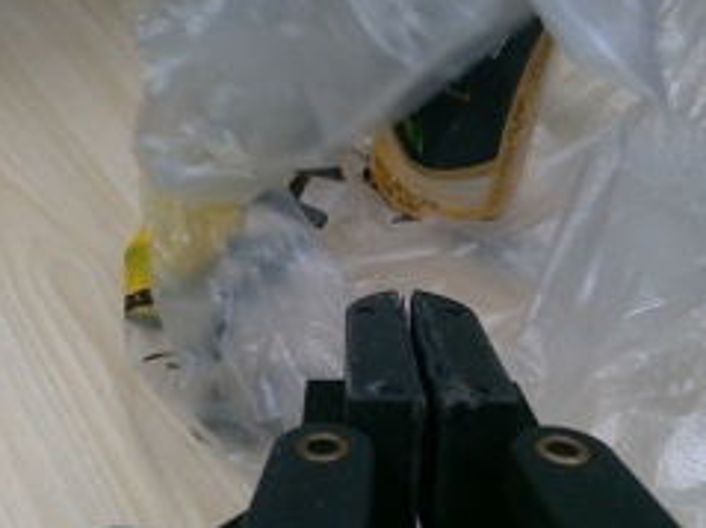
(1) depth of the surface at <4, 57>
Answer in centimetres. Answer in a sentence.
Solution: The surface at <4, 57> has a depth from the camera of 28.8cm.
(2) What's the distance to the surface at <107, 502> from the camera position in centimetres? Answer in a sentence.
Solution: Relative to the camera, the surface at <107, 502> sits at a depth of 18.1cm.
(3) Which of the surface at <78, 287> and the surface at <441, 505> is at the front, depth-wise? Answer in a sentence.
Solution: In the comparison between the surface at <78, 287> and the surface at <441, 505>, the closer to the camera is the surface at <441, 505>.
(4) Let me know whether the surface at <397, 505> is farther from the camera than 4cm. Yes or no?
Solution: Yes.
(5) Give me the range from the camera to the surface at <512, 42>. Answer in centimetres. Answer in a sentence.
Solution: The camera is separated from the surface at <512, 42> by 19.1cm.
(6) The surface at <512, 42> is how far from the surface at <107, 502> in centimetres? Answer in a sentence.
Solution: The distance separating the surface at <107, 502> and the surface at <512, 42> is roughly 17.8cm.
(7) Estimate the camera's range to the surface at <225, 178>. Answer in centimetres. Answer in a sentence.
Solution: The distance from the camera to the surface at <225, 178> is 16.9cm.
